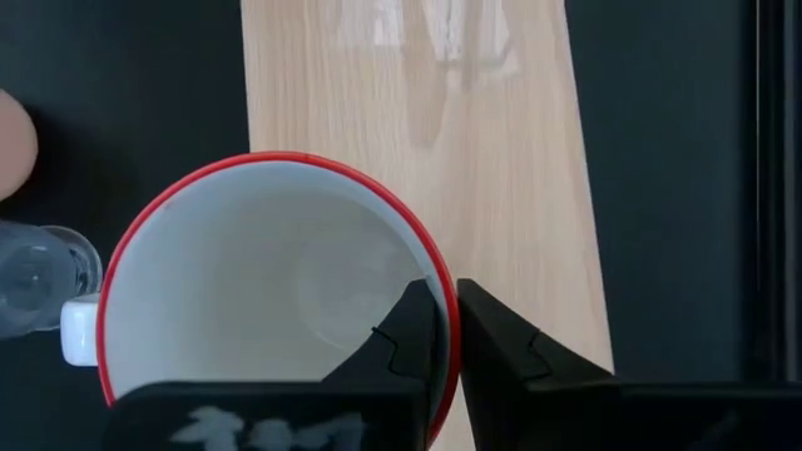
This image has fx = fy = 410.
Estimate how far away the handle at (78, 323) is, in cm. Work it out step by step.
Real size ≈ 1.9 cm
Opposite edges: (78, 366), (79, 297)
Size in pixels = √((79 - 78)² + (366 - 297)²) = 69 px
Distance = focal length · real size / size in pixels = 410 · 1.9 / 69 = 11.3 cm
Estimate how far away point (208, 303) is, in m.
0.125
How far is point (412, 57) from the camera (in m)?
0.252
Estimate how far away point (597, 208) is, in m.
0.289
